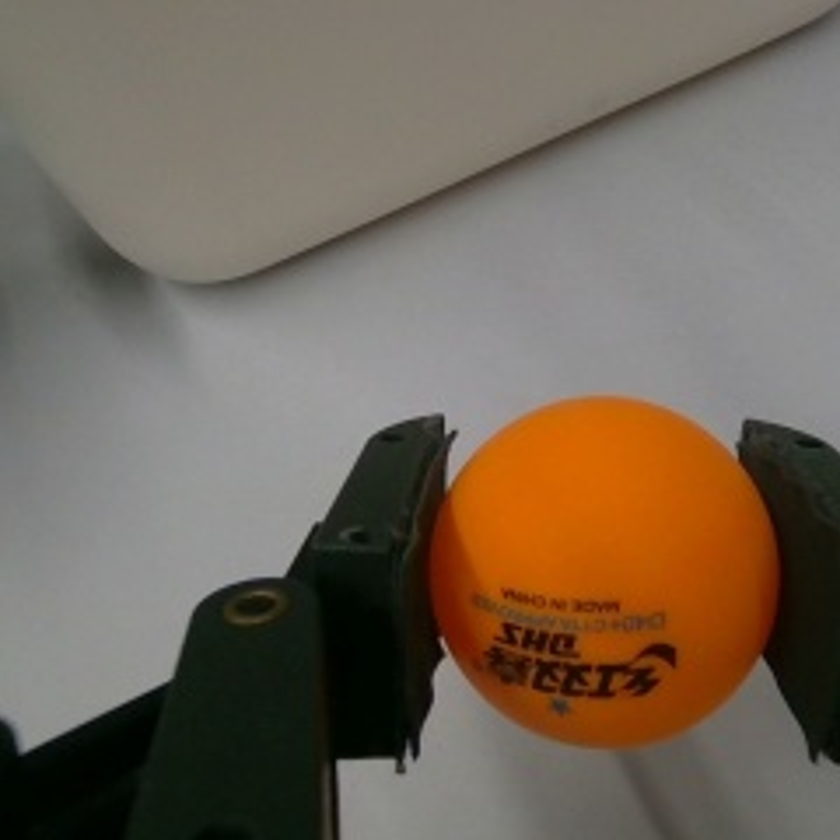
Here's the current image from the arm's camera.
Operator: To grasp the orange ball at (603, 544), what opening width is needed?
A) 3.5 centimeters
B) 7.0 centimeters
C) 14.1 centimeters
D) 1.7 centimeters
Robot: A)
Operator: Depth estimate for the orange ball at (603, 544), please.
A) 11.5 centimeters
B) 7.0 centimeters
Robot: B)
